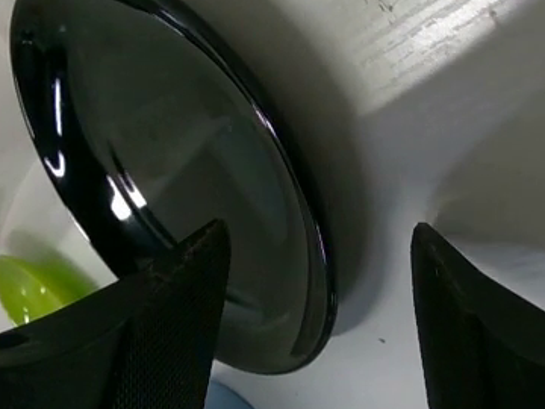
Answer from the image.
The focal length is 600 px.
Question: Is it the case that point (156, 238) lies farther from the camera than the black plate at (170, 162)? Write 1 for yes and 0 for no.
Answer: 1

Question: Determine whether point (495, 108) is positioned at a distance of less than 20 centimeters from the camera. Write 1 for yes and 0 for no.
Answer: 1

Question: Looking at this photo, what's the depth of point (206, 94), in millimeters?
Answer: approximately 173 millimeters

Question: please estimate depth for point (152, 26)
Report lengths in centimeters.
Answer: approximately 16.4 centimeters

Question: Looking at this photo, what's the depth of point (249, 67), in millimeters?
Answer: approximately 161 millimeters

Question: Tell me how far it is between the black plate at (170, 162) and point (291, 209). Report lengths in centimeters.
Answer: approximately 5.8 centimeters

